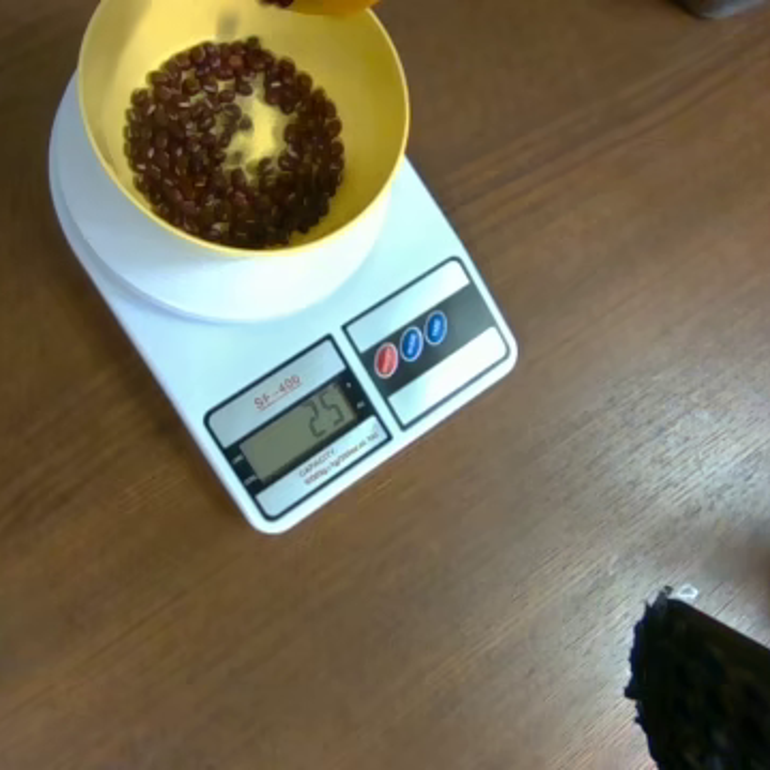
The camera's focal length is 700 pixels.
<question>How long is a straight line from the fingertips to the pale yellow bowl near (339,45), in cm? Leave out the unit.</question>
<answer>25.5</answer>
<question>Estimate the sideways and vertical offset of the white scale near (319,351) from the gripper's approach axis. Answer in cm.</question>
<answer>left: 0.2; down: 5.0</answer>
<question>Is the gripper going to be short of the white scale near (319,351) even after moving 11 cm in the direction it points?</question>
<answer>Yes.</answer>
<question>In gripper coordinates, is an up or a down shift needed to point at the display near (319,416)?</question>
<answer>down</answer>
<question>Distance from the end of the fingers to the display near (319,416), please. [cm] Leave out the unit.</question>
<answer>21.6</answer>
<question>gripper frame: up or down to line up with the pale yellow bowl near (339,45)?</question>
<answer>up</answer>
